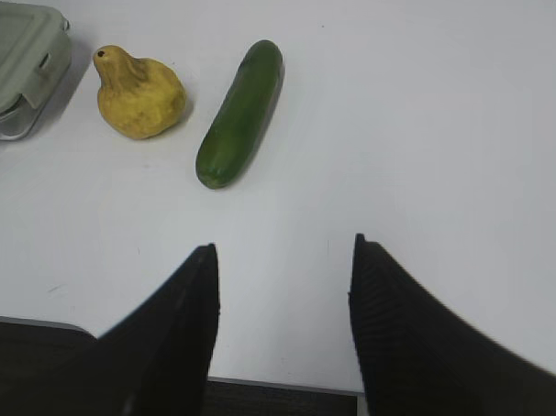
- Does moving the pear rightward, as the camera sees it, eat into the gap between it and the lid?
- No.
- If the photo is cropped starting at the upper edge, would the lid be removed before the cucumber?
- Yes.
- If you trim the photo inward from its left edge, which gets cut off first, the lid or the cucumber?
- The lid.
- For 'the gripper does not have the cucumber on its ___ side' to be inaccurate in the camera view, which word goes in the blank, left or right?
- Left.
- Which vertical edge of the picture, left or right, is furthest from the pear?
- Right.
